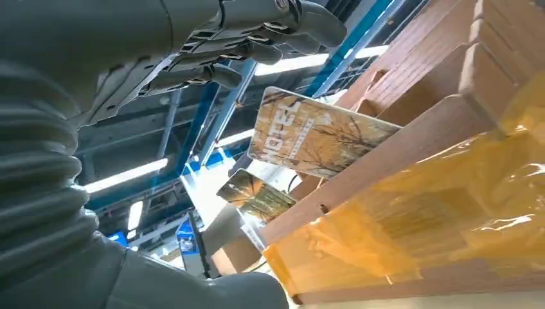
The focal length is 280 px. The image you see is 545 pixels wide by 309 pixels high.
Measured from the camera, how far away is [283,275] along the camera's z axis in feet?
0.764

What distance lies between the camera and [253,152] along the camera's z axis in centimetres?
14.9
